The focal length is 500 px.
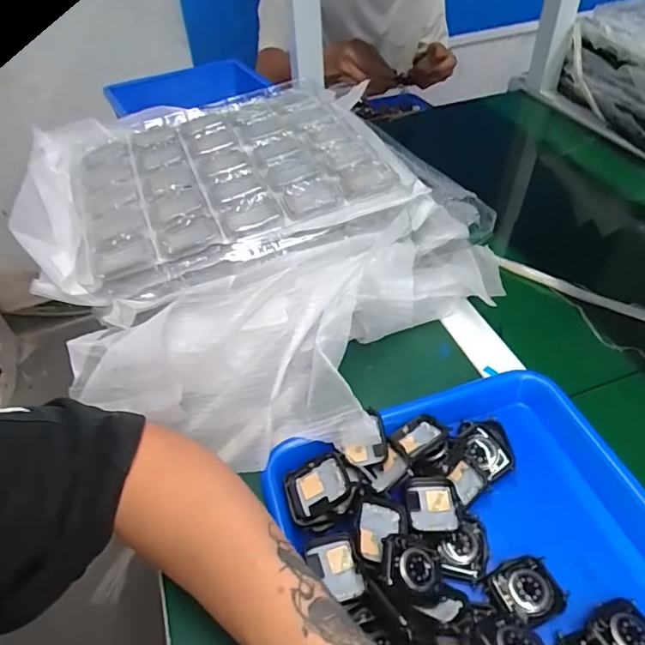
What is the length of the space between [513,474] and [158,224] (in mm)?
358

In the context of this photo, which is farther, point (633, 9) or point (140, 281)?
point (633, 9)

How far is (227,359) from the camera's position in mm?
406

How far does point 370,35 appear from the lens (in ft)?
3.92

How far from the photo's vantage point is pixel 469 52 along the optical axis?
1.52m

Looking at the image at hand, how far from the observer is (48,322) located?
5.024ft

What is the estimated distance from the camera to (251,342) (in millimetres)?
406

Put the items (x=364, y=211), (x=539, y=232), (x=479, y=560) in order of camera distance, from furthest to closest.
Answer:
(x=539, y=232)
(x=364, y=211)
(x=479, y=560)

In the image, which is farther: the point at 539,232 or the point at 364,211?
the point at 539,232

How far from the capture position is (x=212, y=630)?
12.41 inches

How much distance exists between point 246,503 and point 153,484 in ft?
0.20

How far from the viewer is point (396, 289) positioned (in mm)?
386

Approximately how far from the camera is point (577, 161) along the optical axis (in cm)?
83.4

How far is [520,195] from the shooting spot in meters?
1.00

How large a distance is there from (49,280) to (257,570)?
0.912ft

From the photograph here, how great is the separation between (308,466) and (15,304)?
1.46 meters

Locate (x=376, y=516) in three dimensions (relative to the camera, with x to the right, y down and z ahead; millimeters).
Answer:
(37, 134, 343)

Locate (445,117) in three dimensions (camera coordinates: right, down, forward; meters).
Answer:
(0.235, -0.392, 0.945)

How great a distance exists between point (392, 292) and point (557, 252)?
2.154ft

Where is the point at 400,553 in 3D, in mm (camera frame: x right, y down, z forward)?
(50, 147, 314)

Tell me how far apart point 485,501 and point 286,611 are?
0.19 m

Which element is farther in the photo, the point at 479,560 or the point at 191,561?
the point at 479,560

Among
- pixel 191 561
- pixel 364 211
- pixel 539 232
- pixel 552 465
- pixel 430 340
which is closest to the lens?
pixel 191 561
